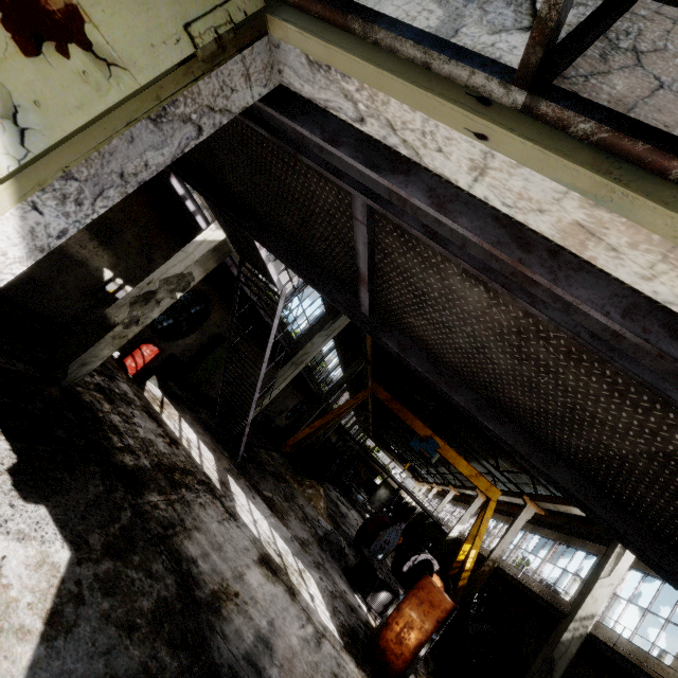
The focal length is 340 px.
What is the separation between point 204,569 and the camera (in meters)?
5.18

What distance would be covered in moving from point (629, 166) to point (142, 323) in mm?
7119

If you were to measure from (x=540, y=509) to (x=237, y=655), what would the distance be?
753 inches

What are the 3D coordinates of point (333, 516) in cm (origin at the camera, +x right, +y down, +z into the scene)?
(-29, 883, 1688)

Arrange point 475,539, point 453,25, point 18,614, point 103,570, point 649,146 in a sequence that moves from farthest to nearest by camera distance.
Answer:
point 475,539 > point 103,570 > point 18,614 > point 453,25 > point 649,146

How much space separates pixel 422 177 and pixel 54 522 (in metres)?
4.94

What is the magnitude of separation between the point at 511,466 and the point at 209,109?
26.0 meters

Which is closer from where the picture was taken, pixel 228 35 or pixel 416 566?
pixel 228 35

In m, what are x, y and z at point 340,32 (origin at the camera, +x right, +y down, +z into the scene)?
(0.01, -1.30, 1.44)

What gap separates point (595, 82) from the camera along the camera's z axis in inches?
47.8

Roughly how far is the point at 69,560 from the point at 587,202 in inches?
201

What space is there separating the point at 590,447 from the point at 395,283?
188 cm

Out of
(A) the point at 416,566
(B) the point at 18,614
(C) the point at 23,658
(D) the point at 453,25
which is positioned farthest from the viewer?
(A) the point at 416,566

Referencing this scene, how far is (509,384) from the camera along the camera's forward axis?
2.66 metres

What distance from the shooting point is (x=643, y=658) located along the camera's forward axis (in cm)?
1110

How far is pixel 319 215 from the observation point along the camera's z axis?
295cm

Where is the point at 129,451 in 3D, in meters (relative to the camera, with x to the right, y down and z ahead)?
(-3.81, 2.06, 6.18)

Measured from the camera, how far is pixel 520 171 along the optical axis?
4.02 ft

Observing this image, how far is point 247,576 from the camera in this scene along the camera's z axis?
598 cm

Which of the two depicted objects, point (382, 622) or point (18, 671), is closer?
point (18, 671)

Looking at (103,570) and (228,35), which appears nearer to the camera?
(228,35)

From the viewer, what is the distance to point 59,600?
309cm

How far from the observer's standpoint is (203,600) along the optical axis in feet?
15.1
